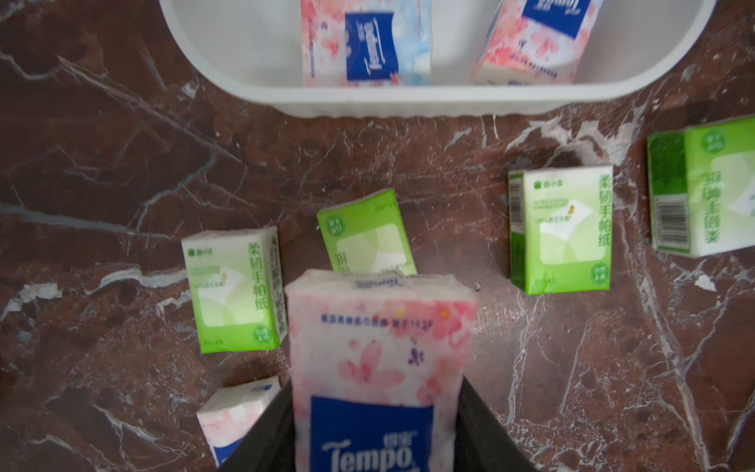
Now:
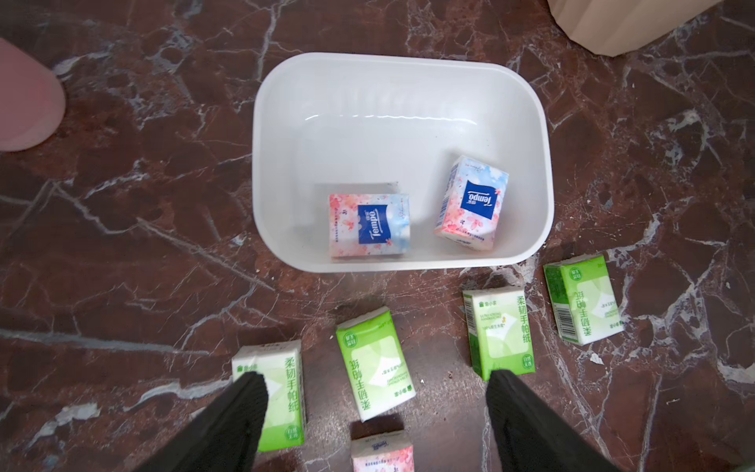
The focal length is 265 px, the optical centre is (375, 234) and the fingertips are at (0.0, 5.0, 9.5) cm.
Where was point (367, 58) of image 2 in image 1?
out of view
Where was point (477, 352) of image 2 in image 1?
[521, 257]
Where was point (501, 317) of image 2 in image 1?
[568, 206]
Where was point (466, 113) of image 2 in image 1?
out of view
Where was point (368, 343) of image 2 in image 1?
[360, 231]
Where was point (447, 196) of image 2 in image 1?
[498, 6]
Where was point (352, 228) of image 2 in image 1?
[336, 53]
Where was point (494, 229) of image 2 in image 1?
[578, 59]
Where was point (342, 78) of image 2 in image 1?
out of view
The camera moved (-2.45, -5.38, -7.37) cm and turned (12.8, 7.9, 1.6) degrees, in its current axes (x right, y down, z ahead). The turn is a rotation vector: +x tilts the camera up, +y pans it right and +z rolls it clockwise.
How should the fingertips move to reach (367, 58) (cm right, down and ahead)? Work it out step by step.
Match in image 1: out of view, so can't triangulate
Depth by eye ~ 21.8 cm
Right of the camera ~ -0.7 cm
Down from the camera ~ -13.5 cm
Offset = (right, down, depth) - fingertips = (-0.7, -13.5, 21.8) - (0.0, 5.0, 9.5) = (-0.7, -18.5, 12.3) cm
Between the fingers? no
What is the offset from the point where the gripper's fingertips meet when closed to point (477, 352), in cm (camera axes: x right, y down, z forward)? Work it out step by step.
Match in image 1: (521, 257)
Lens distortion: small, but non-square pixels can throw off triangulation
Depth by eye ~ 24.8 cm
Right of the camera ~ 9.5 cm
Down from the camera ~ 10.4 cm
Offset = (right, down, depth) - fingertips = (9.5, 10.4, 24.8) - (0.0, 5.0, 9.5) = (9.5, 5.4, 15.3) cm
Between the fingers? no
